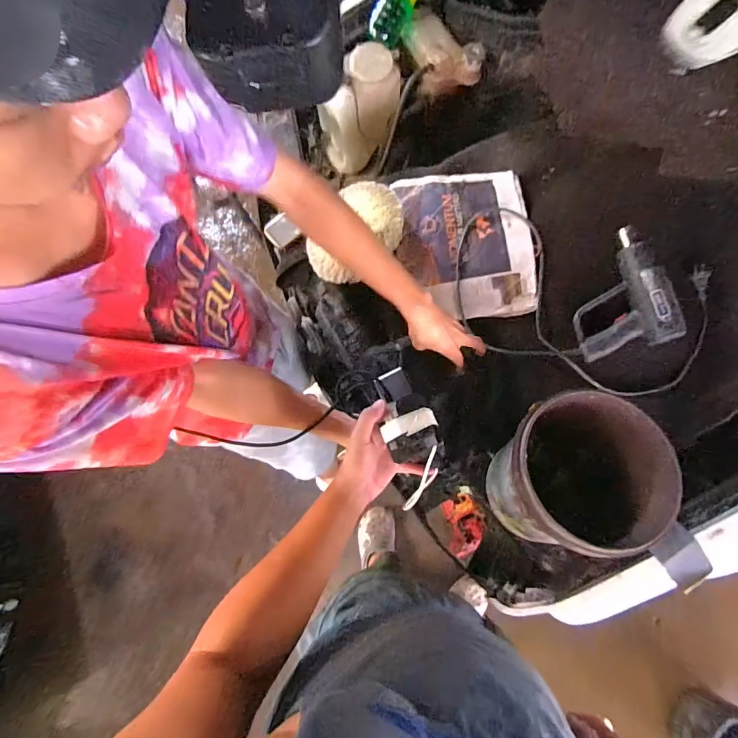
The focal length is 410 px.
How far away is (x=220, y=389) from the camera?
1.833ft

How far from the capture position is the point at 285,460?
37.16 inches

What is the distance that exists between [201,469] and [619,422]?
1410 mm

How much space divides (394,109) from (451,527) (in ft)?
4.135

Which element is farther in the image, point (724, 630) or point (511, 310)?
point (724, 630)

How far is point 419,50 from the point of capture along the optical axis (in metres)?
1.070

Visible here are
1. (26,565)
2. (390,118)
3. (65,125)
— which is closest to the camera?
(65,125)

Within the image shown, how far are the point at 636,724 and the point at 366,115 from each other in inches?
76.38

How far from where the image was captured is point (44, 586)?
1390mm

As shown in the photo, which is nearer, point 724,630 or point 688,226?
point 688,226

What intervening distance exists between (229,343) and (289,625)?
36.3 cm

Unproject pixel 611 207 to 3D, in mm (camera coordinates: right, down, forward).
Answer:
(492, -325, 807)

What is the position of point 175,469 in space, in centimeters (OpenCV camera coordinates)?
(-70.3, 37.1, 154.6)

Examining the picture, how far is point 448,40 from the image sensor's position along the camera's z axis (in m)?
1.063

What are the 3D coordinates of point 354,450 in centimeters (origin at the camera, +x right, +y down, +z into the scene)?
(-1.6, 10.9, 53.9)

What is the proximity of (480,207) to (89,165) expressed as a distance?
0.785 meters

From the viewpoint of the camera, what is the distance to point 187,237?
469mm

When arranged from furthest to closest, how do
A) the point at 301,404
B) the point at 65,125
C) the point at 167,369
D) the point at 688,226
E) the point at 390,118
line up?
the point at 390,118
the point at 688,226
the point at 301,404
the point at 167,369
the point at 65,125

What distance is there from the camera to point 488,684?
0.343 m

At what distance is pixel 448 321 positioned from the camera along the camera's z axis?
0.631 m

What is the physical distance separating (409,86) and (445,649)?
125.7cm

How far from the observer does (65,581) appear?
4.703 feet

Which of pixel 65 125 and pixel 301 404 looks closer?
pixel 65 125
